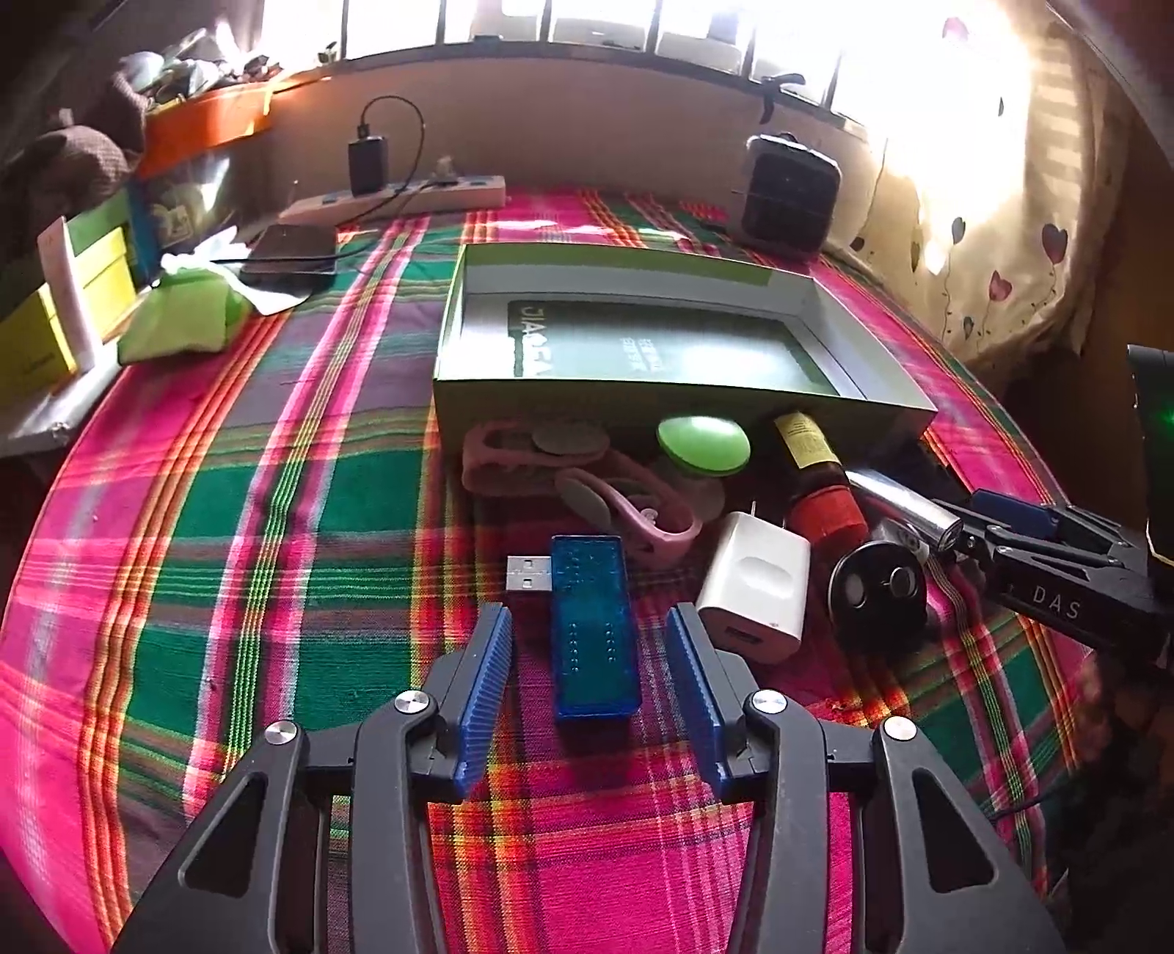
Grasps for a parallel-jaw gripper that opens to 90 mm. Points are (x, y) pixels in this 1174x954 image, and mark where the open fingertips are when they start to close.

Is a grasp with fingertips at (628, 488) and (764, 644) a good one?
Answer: No

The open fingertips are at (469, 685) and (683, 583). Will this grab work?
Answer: No

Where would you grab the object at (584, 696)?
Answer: [[519, 544], [663, 731]]

